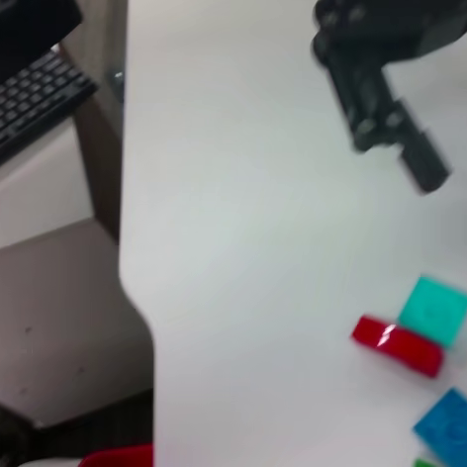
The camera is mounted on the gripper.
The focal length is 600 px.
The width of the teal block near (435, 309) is 3.1 centimeters.
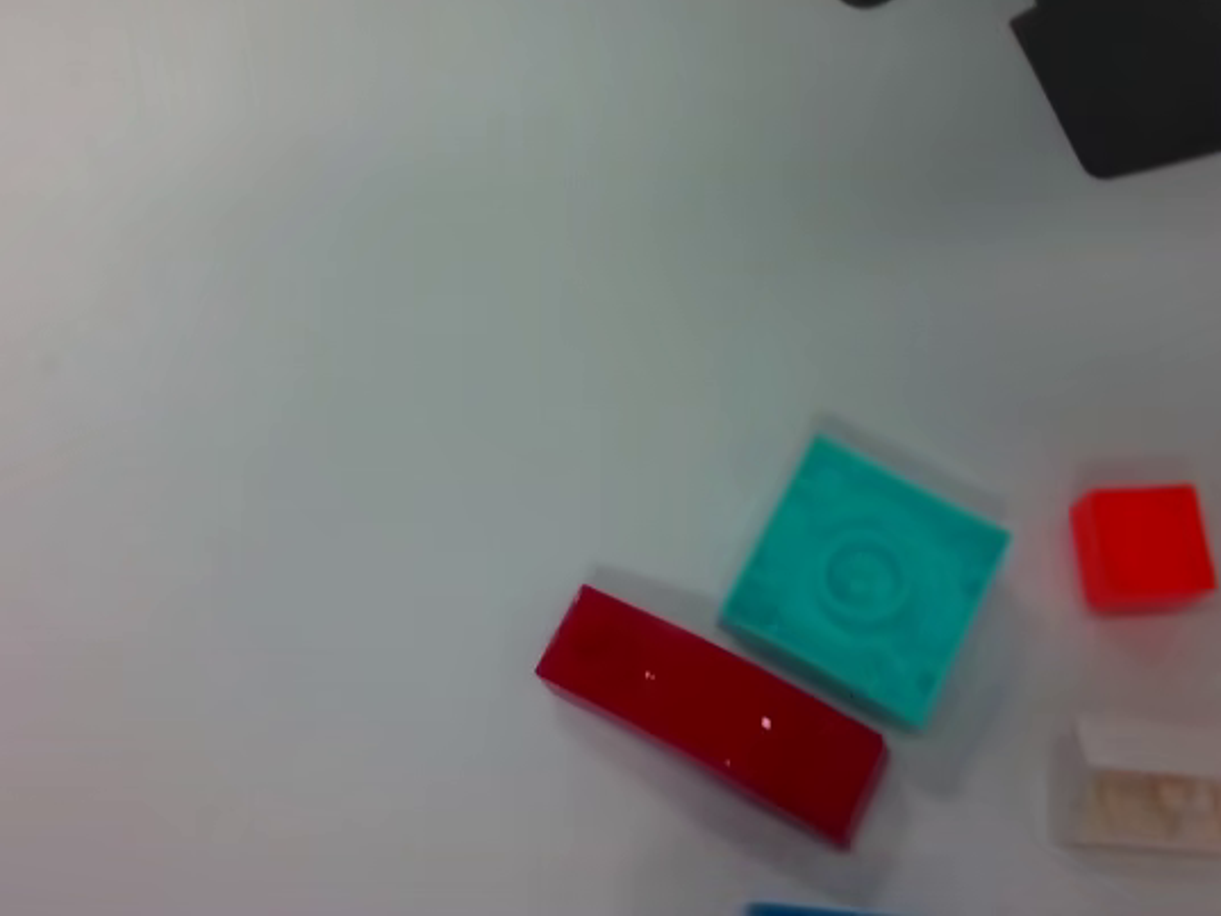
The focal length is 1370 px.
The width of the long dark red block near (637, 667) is 1.5 centimeters.
